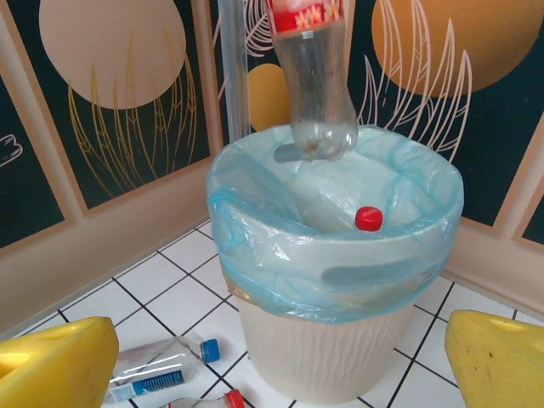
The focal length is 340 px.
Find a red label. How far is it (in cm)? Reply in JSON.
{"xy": [287, 14], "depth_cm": 24.6}
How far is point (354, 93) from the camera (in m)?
0.63
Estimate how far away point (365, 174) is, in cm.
46.8
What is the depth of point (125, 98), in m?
0.62
